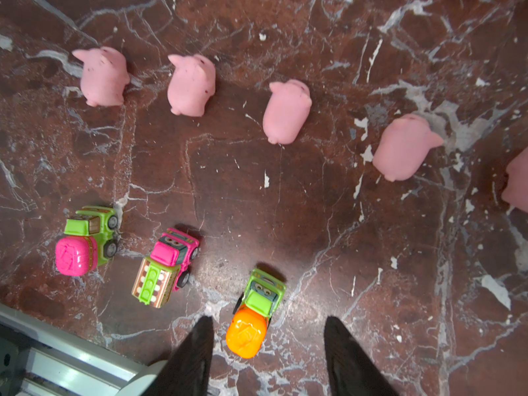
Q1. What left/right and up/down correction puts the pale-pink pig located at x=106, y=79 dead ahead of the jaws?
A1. Move 12.8 cm to the left and 8.8 cm up.

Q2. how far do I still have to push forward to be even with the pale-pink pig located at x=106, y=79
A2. Still 14.4 cm.

